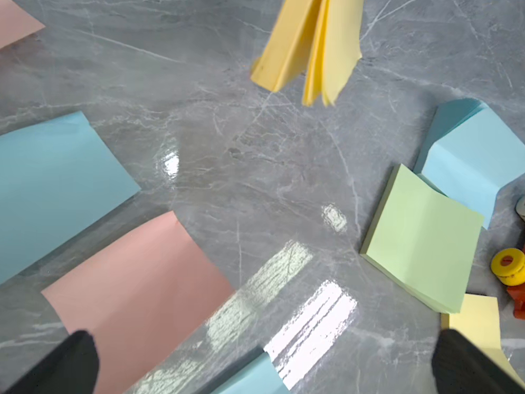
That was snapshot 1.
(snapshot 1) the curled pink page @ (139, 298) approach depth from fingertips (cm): 8
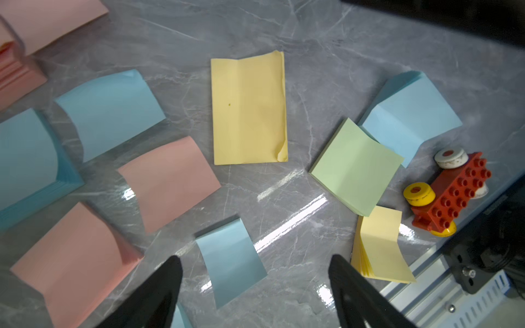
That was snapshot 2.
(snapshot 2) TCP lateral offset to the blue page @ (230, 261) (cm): left 3
